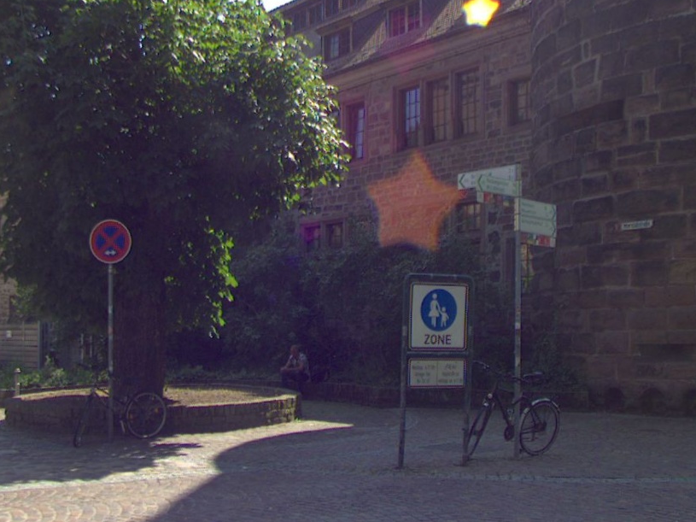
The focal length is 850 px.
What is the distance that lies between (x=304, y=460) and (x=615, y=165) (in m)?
9.78

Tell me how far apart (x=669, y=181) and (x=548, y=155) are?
301 centimetres

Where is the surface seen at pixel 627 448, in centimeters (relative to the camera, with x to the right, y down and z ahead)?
(359, 237, 1140)

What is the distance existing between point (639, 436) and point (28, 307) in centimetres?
1025

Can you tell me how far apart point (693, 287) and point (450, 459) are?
790 centimetres

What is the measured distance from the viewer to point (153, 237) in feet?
43.9

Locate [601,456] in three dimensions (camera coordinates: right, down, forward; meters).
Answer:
(3.08, 2.32, 10.71)

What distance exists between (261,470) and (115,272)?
5.71 m

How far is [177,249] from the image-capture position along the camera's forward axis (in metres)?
15.3

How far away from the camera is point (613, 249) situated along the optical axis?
16.9 m

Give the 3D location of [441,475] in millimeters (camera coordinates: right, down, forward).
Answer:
(986, 2212, 9104)

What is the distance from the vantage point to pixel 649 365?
53.7 ft

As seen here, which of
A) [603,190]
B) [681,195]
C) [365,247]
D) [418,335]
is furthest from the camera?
[365,247]

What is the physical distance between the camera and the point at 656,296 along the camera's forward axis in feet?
53.7

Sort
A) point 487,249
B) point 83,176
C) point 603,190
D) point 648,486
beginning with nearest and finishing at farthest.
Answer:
point 648,486 → point 83,176 → point 603,190 → point 487,249

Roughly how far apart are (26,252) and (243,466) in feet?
21.6

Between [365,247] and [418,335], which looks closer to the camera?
[418,335]

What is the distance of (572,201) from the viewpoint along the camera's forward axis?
17.8 m

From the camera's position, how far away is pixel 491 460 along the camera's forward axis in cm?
1012

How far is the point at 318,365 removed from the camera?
62.4ft

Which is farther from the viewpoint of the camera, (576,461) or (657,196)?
(657,196)

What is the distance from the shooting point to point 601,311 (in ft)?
55.8

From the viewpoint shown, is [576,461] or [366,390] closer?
[576,461]
